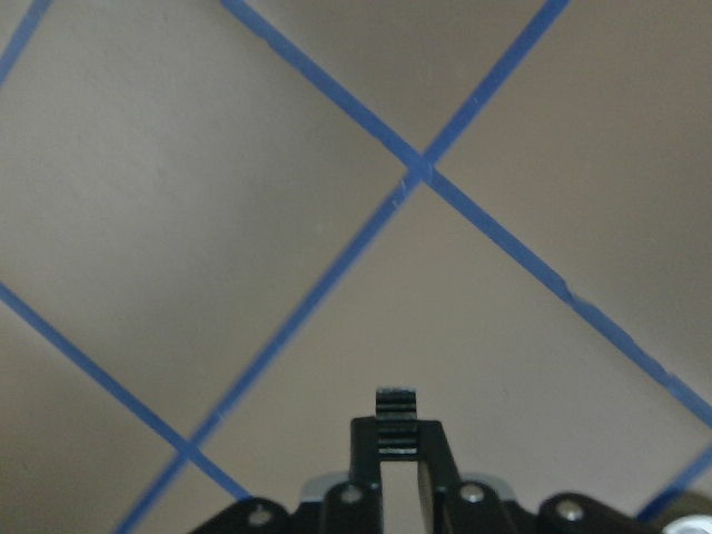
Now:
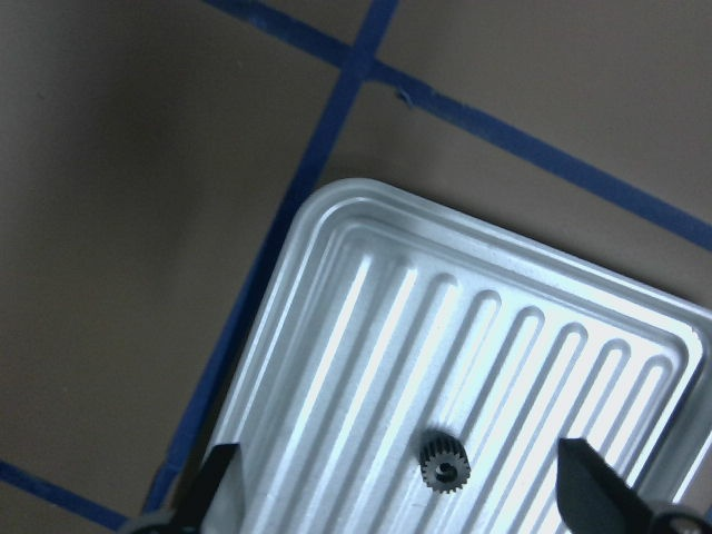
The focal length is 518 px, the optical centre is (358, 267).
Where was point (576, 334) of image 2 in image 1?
out of view
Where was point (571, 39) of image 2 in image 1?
out of view
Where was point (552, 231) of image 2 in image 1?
out of view
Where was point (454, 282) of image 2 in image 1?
out of view
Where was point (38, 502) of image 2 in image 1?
out of view
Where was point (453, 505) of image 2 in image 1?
out of view
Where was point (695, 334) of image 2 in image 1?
out of view
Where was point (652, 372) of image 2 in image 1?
out of view
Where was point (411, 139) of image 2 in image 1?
out of view
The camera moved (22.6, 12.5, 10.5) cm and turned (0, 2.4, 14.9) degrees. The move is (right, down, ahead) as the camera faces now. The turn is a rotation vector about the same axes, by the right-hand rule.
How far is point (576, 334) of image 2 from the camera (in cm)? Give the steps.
Match in image 1: out of view, so can't triangulate
Depth by eye ≈ 22.4 cm
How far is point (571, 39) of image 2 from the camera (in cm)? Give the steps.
Match in image 1: out of view, so can't triangulate
Depth by eye ≈ 20.7 cm
